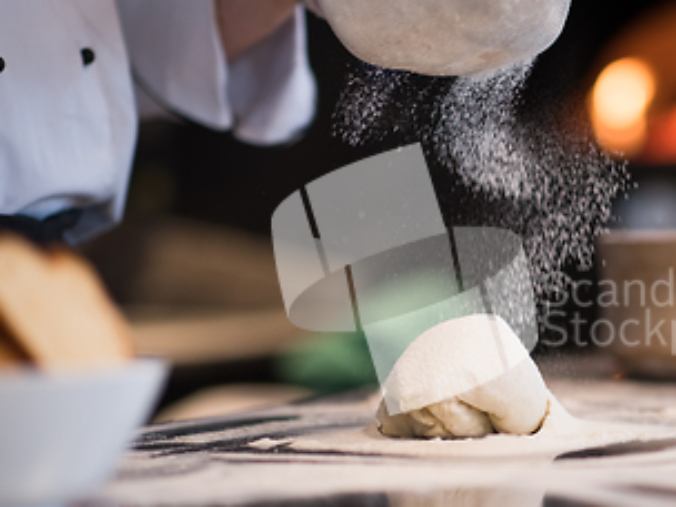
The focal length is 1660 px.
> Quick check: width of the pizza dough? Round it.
11cm
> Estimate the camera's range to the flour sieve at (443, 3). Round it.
110cm
